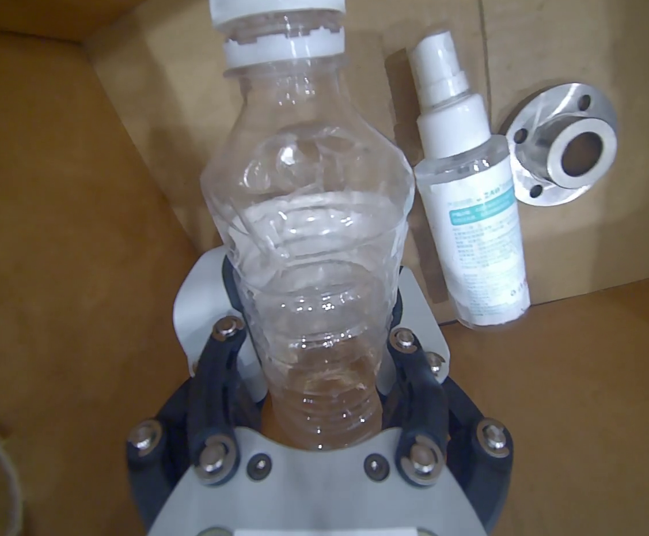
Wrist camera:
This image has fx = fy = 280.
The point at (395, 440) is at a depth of 2.5 in.
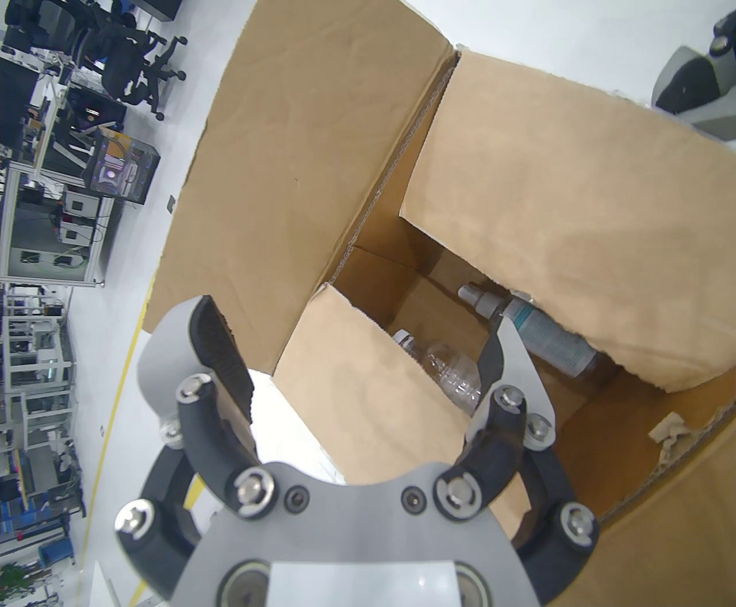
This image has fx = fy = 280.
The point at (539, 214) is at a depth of 6.7 in.
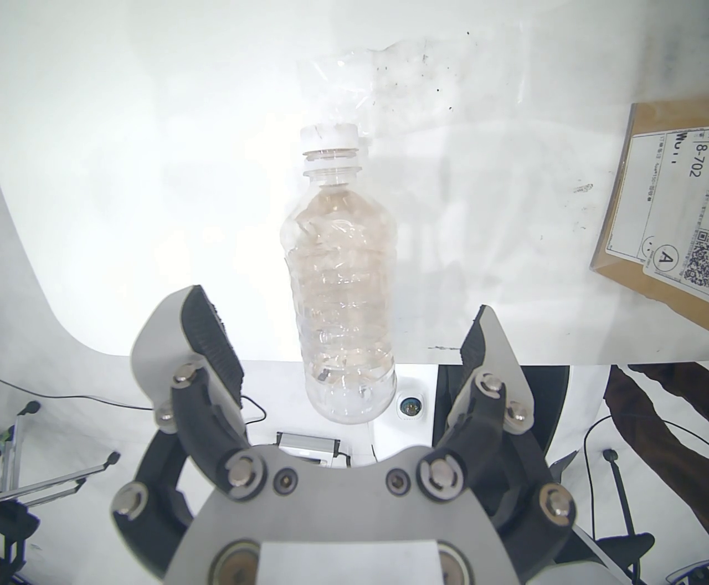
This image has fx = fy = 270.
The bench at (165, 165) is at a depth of 6.8 in.
